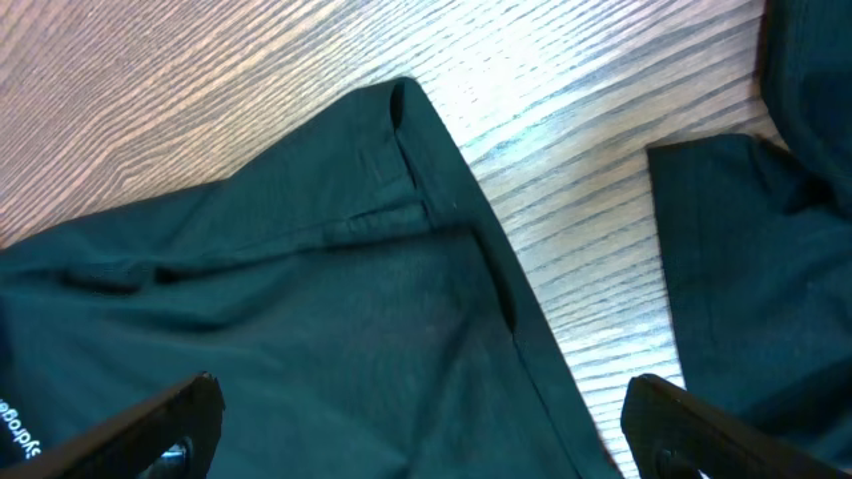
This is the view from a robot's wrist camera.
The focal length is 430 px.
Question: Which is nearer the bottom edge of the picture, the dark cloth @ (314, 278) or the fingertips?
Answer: the fingertips

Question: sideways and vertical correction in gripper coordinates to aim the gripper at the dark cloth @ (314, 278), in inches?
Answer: left 2.6 inches, down 2.3 inches

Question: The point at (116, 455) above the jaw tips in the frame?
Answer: no

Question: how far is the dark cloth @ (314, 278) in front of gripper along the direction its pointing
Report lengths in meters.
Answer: 0.155 meters

